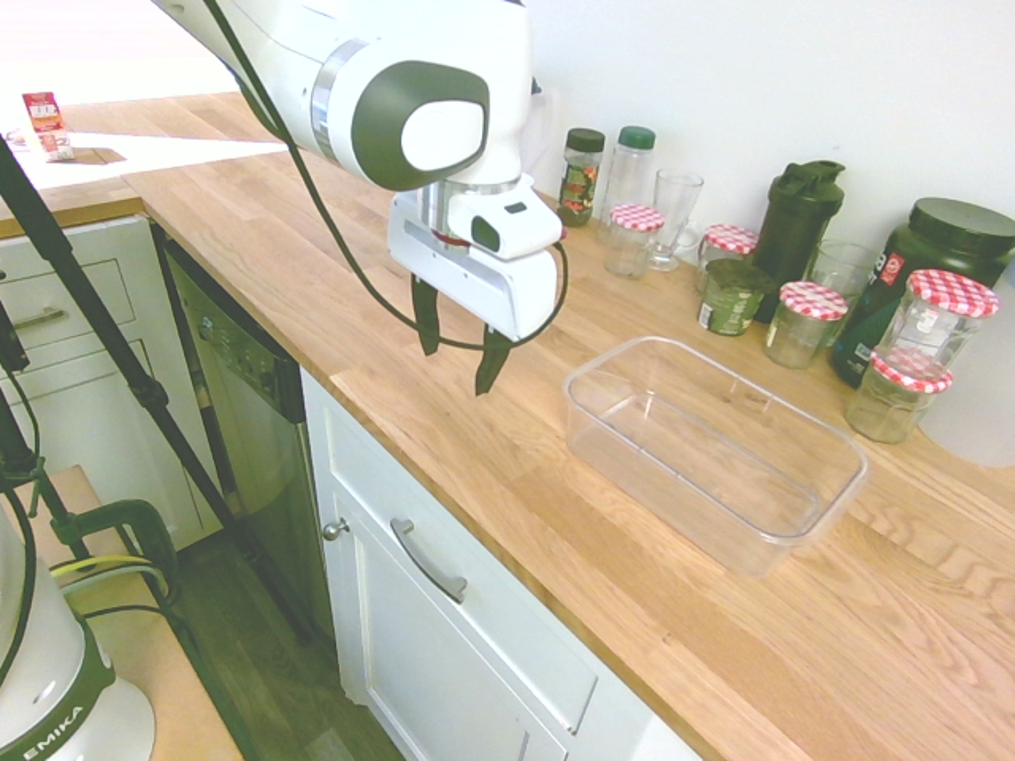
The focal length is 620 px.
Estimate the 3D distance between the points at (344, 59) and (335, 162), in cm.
7.1
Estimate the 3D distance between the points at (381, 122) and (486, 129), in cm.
8.4
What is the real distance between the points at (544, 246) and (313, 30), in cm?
22.7
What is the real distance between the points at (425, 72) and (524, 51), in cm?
9.9
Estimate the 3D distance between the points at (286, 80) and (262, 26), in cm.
3.5
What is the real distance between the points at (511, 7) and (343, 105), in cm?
14.1
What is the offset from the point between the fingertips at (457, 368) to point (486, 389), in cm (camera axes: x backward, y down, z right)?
3.0, 2.1, 3.1
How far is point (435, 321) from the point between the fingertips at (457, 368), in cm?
5.5
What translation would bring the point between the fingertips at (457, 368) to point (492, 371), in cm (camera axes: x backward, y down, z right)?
4.6, 0.4, 3.8
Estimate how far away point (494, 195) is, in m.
0.504
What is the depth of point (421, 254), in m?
0.597
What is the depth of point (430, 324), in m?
0.653
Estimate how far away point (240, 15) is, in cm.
40.3
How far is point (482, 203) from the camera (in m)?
0.499
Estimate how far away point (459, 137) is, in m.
0.426
